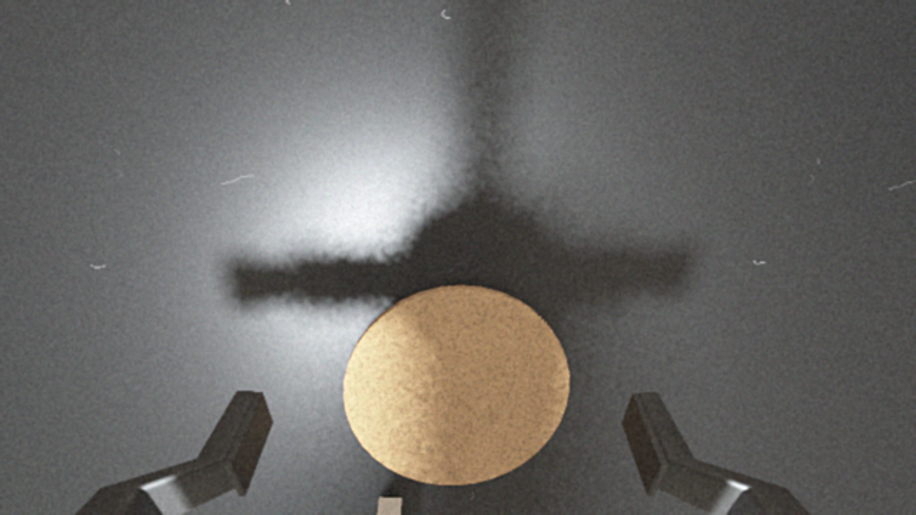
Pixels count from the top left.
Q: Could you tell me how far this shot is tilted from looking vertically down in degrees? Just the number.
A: 18
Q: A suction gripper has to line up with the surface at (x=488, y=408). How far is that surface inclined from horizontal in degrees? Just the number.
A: 0
